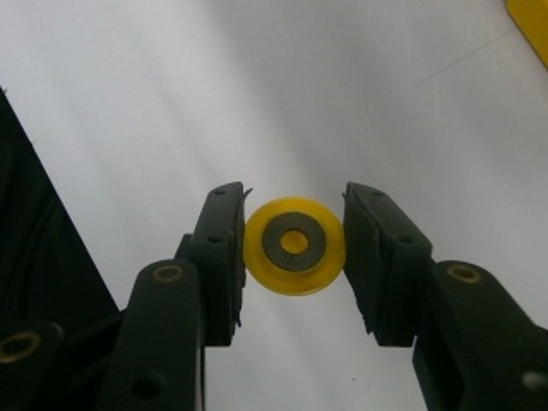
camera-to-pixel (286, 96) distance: 21.8 cm
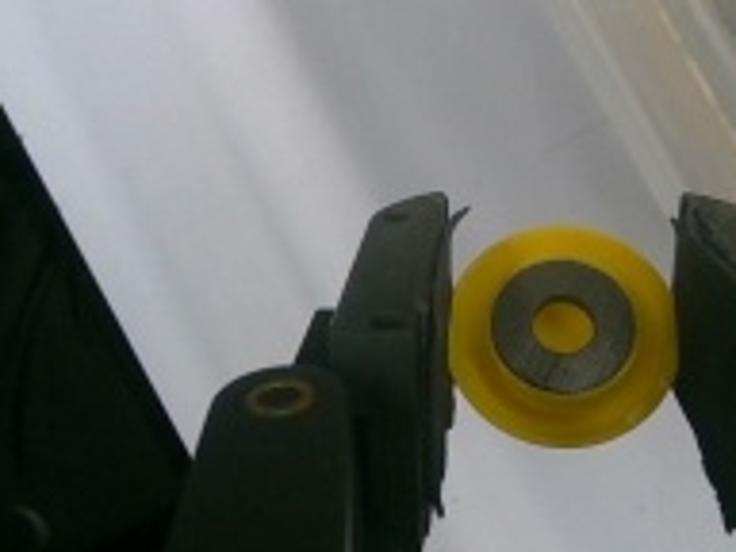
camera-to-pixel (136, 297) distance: 41.1 cm
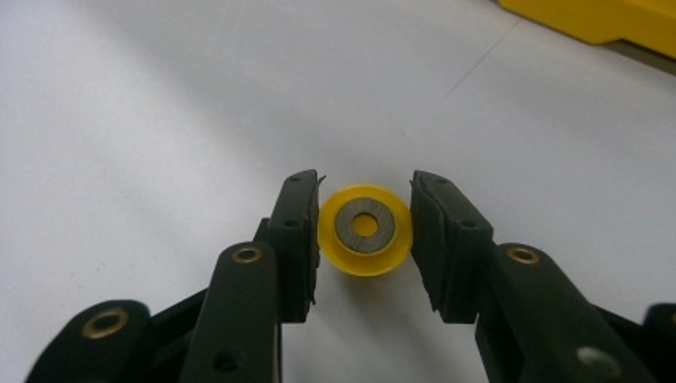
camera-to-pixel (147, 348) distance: 5.5 cm
